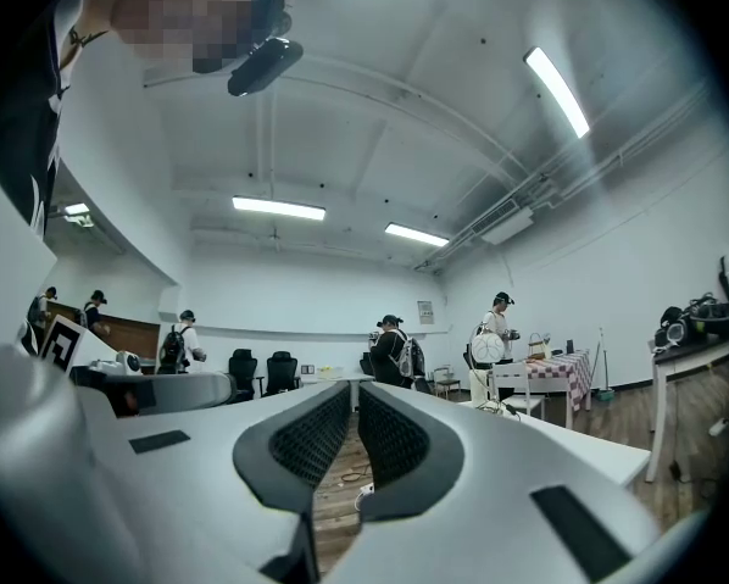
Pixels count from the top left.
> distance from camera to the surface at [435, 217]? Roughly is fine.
The camera is 3.2 meters from the surface at [435, 217].
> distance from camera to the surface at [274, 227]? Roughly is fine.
The camera is 2.8 meters from the surface at [274, 227].
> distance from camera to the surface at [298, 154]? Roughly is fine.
The camera is 1.9 meters from the surface at [298, 154].
